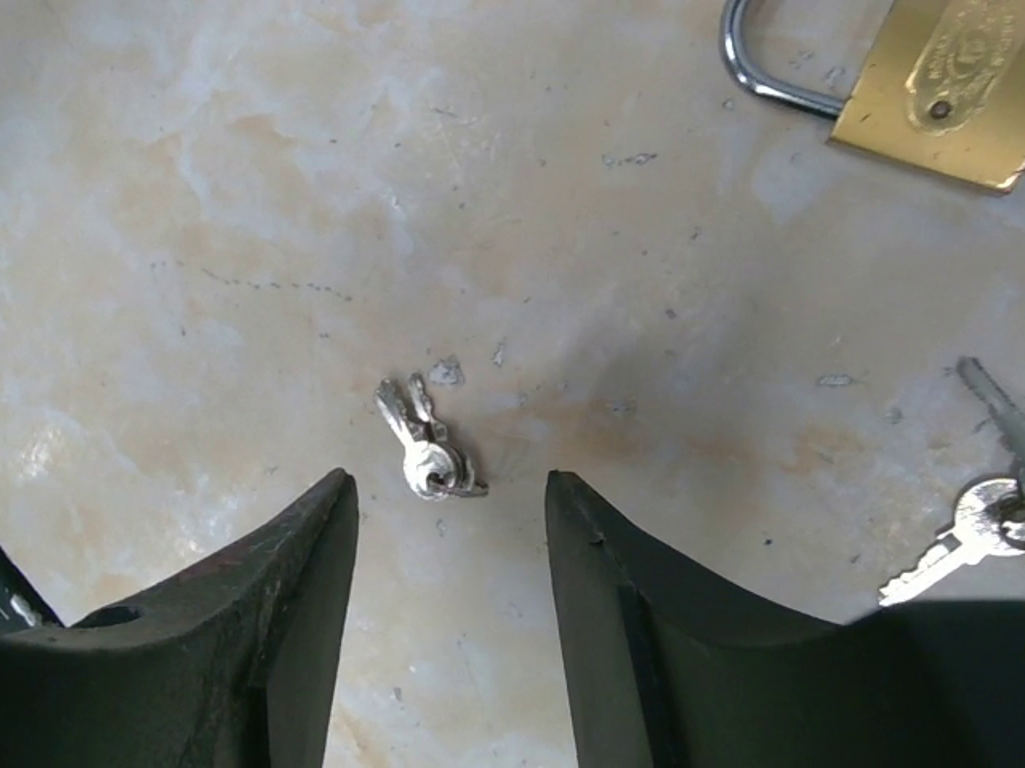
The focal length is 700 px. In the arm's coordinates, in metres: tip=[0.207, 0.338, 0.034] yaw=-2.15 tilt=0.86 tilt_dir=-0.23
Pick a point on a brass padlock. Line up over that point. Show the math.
Brass padlock: pixel (974, 68)
Going straight down, the gripper lands at: (489, 466)
Offset right in the picture ≈ 0.092 m
Offset up in the picture ≈ 0.077 m
Picture right, in the arm's axes = (cos(yaw), sin(yaw)) = (cos(-2.15), sin(-2.15)) = (-0.547, -0.837)
Picture up, in the arm's axes = (-sin(yaw), cos(yaw)) = (0.837, -0.547)
Move = offset right * picture right + offset up * picture up = 0.092 * (-0.547, -0.837) + 0.077 * (0.837, -0.547) = (0.014, -0.119) m
Goal = tip + move = (0.207, 0.338) + (0.014, -0.119) = (0.221, 0.219) m
Distance to move = sqrt(0.014^2 + (-0.119)^2) = 0.120 m
Already lined up (within 0.02 m)? 0.120 >= 0.02, so no
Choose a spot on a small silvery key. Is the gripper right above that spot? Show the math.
Small silvery key: pixel (436, 468)
Going straight down, the gripper lands at: (489, 466)
Offset right in the picture ≈ -0.013 m
Offset up in the picture ≈ -0.002 m
Picture right, in the arm's axes = (cos(yaw), sin(yaw)) = (cos(-2.15), sin(-2.15)) = (-0.547, -0.837)
Picture up, in the arm's axes = (-sin(yaw), cos(yaw)) = (0.837, -0.547)
Move = offset right * picture right + offset up * picture up = -0.013 * (-0.547, -0.837) + (-0.002) * (0.837, -0.547) = (0.005, 0.012) m
Goal = tip + move = (0.207, 0.338) + (0.005, 0.012) = (0.212, 0.350) m
Distance to move = sqrt(0.005^2 + 0.012^2) = 0.013 m
Lined up (within 0.02 m)? 0.013 < 0.02, so yes
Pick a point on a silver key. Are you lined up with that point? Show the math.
Silver key: pixel (969, 543)
Going straight down, the gripper lands at: (489, 466)
Offset right in the picture ≈ 0.100 m
Offset up in the picture ≈ -0.008 m
Picture right, in the arm's axes = (cos(yaw), sin(yaw)) = (cos(-2.15), sin(-2.15)) = (-0.547, -0.837)
Picture up, in the arm's axes = (-sin(yaw), cos(yaw)) = (0.837, -0.547)
Move = offset right * picture right + offset up * picture up = 0.100 * (-0.547, -0.837) + (-0.008) * (0.837, -0.547) = (-0.061, -0.079) m
Goal = tip + move = (0.207, 0.338) + (-0.061, -0.079) = (0.146, 0.259) m
Distance to move = sqrt((-0.061)^2 + (-0.079)^2) = 0.100 m
Lined up (within 0.02 m)? 0.100 >= 0.02, so no
